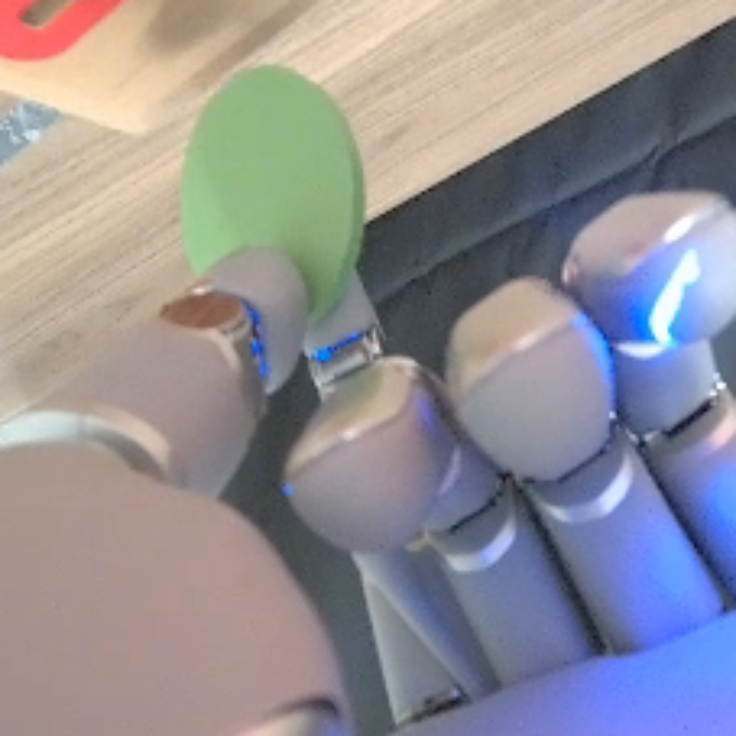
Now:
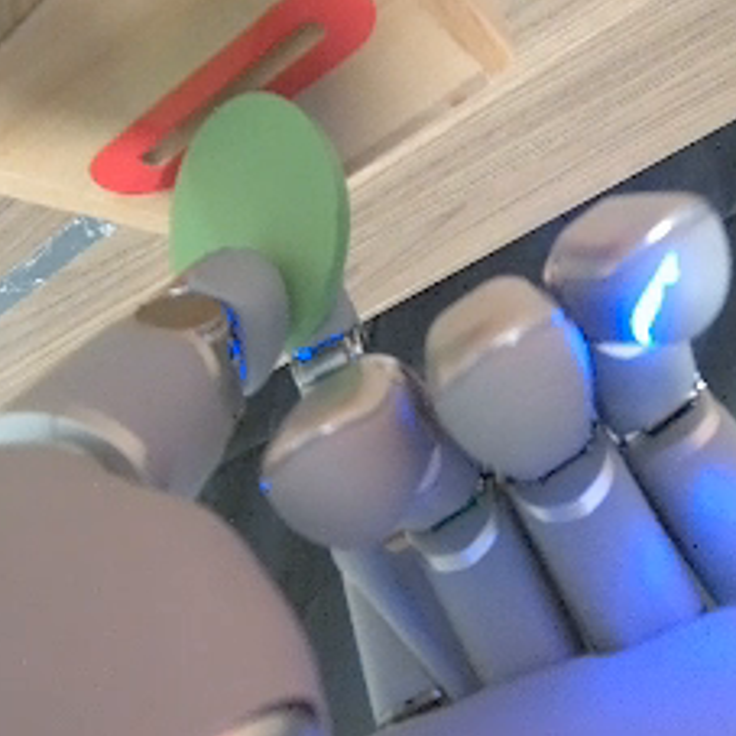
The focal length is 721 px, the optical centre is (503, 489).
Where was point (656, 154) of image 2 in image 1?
[605, 79]
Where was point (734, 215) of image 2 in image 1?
[684, 146]
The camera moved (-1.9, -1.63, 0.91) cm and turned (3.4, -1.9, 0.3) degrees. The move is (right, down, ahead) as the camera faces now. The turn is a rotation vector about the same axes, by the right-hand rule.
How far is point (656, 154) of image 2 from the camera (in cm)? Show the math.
Same point in image 1: (605, 79)
Lens distortion: small, but non-square pixels can throw off triangulation
Depth by eye ≈ 45.6 cm
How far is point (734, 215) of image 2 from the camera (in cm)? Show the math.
Same point in image 1: (684, 146)
Lens distortion: small, but non-square pixels can throw off triangulation
Depth by eye ≈ 47.1 cm
